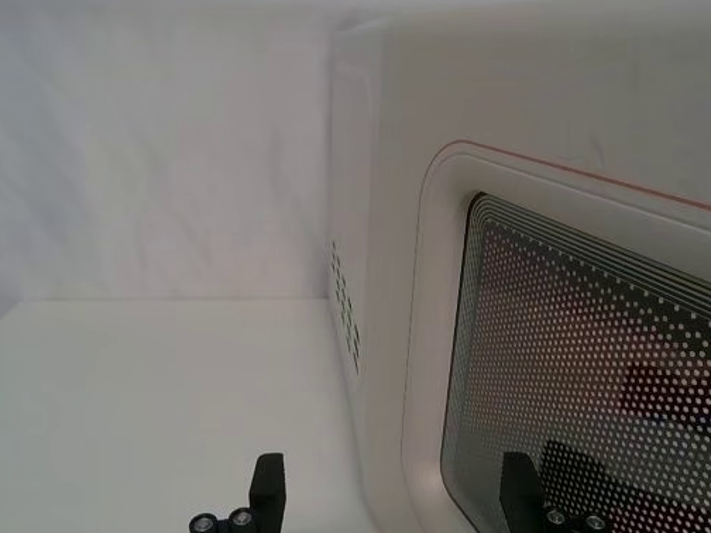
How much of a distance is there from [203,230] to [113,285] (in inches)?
4.27

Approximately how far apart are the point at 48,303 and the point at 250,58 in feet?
1.007

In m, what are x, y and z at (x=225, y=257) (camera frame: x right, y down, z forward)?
(-0.130, -0.009, 0.559)

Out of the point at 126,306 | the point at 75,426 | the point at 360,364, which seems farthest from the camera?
the point at 126,306

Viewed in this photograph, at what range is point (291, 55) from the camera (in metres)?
0.492

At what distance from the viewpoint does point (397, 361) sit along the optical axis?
25.3 cm

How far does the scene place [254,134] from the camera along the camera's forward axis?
1.692 ft

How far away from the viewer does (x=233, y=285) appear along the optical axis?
1.874 feet

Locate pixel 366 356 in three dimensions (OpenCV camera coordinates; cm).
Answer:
(0.6, 4.7, 29.1)

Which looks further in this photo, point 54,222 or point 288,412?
point 54,222

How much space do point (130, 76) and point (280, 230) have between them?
18.9 cm

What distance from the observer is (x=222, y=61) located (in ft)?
1.601

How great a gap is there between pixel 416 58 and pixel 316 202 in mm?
347

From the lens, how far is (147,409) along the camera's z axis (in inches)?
15.90

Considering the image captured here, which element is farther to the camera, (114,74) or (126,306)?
(126,306)

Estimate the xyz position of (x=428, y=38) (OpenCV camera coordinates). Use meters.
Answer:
(0.026, -0.082, 0.202)

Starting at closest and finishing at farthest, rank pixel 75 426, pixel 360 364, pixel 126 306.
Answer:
1. pixel 360 364
2. pixel 75 426
3. pixel 126 306

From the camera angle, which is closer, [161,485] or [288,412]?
[161,485]

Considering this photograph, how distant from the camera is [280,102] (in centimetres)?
50.7

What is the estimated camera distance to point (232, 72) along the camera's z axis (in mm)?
492

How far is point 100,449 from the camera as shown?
1.188ft

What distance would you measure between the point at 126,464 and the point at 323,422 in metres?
0.132

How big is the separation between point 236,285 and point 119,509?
28.0 cm
